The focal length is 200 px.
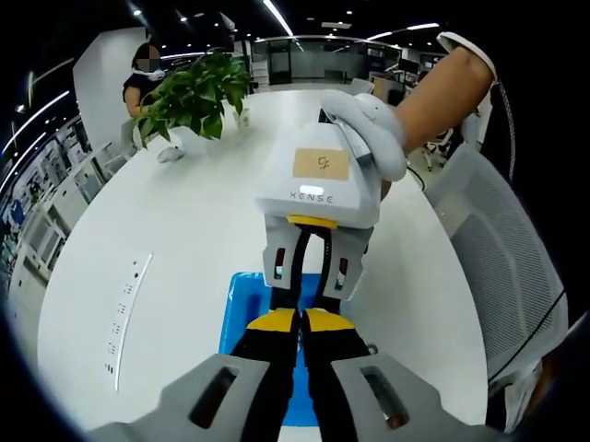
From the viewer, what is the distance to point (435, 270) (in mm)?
252

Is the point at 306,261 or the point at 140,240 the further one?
the point at 140,240

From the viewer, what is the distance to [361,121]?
80mm

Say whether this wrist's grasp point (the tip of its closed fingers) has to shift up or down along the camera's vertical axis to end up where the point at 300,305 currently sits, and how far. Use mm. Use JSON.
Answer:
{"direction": "down", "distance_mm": 48}

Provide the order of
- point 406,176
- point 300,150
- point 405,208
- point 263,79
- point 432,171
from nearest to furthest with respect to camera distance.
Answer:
1. point 300,150
2. point 405,208
3. point 406,176
4. point 432,171
5. point 263,79

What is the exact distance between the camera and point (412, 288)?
238 mm

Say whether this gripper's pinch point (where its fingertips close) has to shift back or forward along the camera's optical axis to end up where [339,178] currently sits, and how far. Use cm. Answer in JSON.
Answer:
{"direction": "back", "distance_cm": 3.3}

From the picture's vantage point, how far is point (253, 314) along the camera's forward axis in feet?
0.737

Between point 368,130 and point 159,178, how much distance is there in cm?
63.6

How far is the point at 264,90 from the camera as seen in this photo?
15.420 ft

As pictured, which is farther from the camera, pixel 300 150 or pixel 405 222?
pixel 405 222

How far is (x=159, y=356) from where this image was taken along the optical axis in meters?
0.170

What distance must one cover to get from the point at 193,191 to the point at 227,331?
36.8cm

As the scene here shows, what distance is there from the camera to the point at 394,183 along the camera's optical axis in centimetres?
40.8

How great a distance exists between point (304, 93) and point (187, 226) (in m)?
1.377

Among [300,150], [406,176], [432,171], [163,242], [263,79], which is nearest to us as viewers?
[300,150]

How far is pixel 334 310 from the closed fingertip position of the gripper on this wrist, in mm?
42

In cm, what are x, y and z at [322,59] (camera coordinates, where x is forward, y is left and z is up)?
(458.0, -77.3, 521.9)

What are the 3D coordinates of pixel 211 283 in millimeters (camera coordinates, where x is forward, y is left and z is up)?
(259, 129, -91)

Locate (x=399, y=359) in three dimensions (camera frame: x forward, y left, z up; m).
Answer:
(0.172, -0.126, -0.171)

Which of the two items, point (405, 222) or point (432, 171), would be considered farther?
point (432, 171)

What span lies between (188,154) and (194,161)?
96mm

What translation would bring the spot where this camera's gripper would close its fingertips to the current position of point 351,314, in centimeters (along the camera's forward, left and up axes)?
(10.8, -6.5, -6.0)

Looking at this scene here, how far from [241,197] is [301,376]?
1.113 feet

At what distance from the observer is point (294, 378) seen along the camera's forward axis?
6.60 inches

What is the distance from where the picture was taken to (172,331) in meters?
0.201

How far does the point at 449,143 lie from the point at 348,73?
5.019 metres
